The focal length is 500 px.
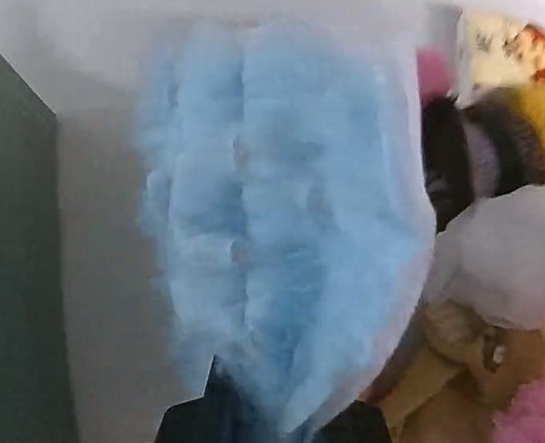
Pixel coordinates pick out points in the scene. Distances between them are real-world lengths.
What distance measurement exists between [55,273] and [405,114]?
187mm

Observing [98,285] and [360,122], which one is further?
[98,285]

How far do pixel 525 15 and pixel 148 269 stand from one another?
27.0cm

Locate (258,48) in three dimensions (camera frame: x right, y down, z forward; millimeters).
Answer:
(-4, -43, 118)

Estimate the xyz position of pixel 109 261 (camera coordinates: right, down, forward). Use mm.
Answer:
(-80, 19, 233)

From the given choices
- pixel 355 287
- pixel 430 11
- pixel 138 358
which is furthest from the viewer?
pixel 430 11

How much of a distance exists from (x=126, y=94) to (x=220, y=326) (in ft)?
0.597

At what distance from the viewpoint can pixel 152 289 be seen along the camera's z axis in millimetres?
232

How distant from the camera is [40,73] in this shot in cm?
25.5

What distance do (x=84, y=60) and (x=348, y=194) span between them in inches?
8.35

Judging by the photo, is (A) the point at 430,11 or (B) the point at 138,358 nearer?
(B) the point at 138,358

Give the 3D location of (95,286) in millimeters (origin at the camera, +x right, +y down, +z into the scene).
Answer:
(-86, 31, 231)

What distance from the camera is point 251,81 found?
11.9 centimetres

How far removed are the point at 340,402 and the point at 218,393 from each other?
0.082 feet

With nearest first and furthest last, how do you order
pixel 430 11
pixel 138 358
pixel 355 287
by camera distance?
pixel 355 287 < pixel 138 358 < pixel 430 11

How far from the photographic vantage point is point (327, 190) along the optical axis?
0.108 meters

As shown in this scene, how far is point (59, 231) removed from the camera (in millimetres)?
234

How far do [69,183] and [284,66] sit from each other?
16.4 cm

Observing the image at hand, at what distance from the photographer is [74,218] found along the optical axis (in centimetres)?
23.7

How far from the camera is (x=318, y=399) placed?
0.092m

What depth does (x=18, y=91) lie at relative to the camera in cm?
20.3

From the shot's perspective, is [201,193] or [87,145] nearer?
[201,193]

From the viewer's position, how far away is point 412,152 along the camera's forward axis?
0.338ft
